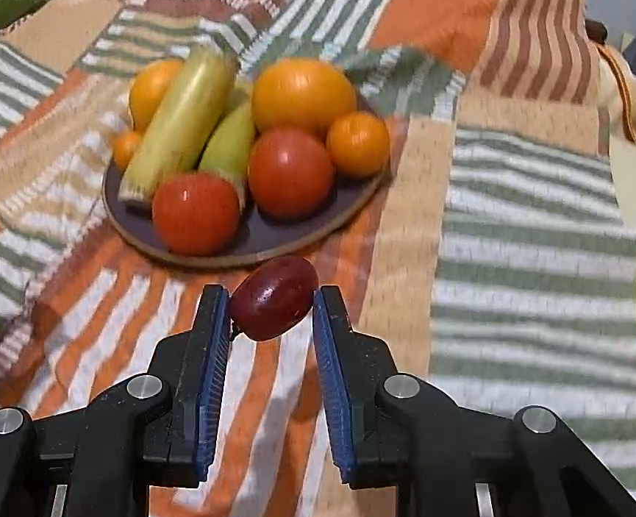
Which is further into the scene, the spot at pixel (390,446) or the spot at pixel (64,157)?
=> the spot at pixel (64,157)
Please compare the spot at pixel (573,376) and the spot at pixel (13,142) and say which is nearer to the camera.
=> the spot at pixel (573,376)
The spot at pixel (390,446) to the spot at pixel (573,376), how far?
=> 15.1 centimeters
